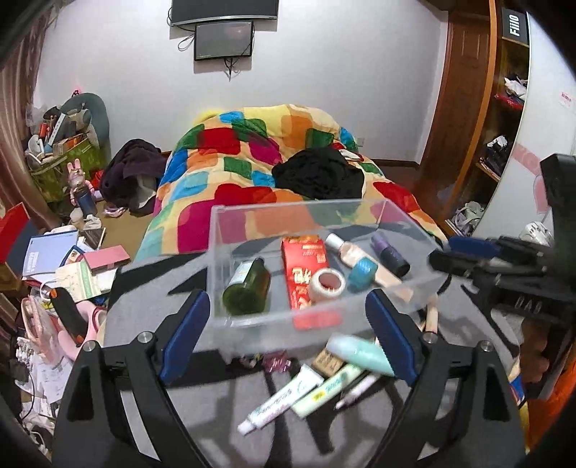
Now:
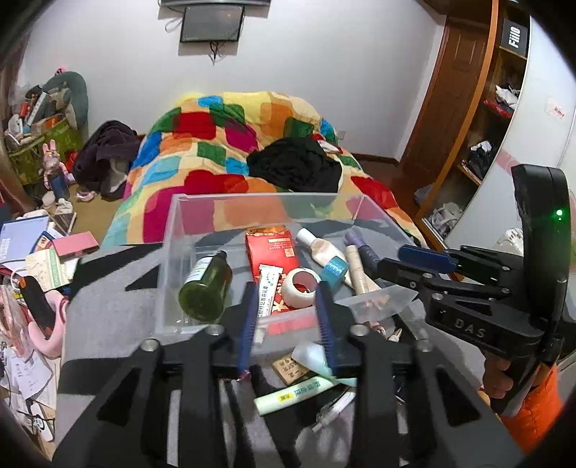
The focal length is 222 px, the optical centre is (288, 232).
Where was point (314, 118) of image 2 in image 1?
[333, 128]
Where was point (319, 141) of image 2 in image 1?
[340, 150]
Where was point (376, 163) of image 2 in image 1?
[396, 167]
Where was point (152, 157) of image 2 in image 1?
[179, 174]
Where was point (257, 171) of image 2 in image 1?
[283, 183]
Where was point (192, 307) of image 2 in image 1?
[235, 307]
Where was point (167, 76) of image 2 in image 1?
[185, 94]
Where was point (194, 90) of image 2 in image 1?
[211, 105]
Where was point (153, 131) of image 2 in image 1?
[178, 148]
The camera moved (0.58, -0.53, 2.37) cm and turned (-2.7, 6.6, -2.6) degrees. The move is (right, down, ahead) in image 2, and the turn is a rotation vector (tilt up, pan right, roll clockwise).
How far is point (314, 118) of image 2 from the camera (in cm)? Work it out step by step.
Same point in image 1: (333, 128)
Lens distortion: too large to triangulate
Depth ≈ 88.6 cm
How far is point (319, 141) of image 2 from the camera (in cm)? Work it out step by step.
Same point in image 1: (340, 150)
Lens distortion: too large to triangulate
Depth ≈ 84.6 cm
